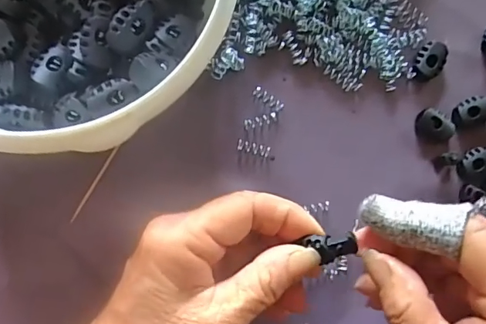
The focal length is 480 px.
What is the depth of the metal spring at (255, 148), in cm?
27.0
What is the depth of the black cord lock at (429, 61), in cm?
28.1
